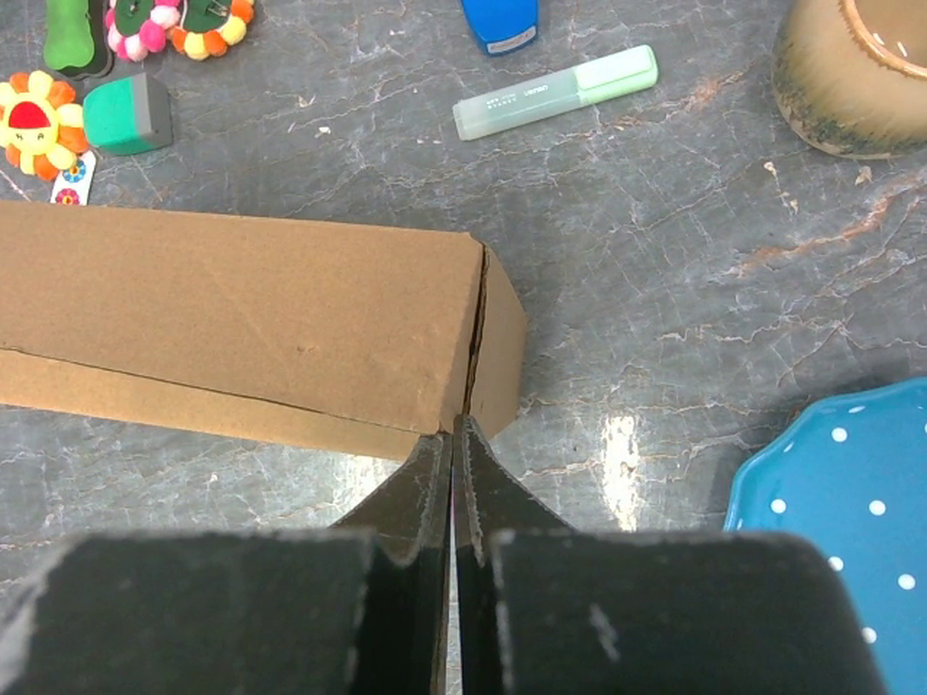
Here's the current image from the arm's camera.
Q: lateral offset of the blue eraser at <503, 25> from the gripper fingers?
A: right by 2.8 cm
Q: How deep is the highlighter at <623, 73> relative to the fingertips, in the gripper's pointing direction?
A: ~24.0 cm
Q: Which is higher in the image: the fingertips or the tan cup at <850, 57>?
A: the tan cup at <850, 57>
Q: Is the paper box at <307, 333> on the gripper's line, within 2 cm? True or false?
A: false
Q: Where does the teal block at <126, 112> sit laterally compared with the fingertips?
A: left by 21.3 cm
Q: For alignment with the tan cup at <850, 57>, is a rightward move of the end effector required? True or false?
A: true
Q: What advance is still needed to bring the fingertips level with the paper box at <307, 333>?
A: ~2.8 cm
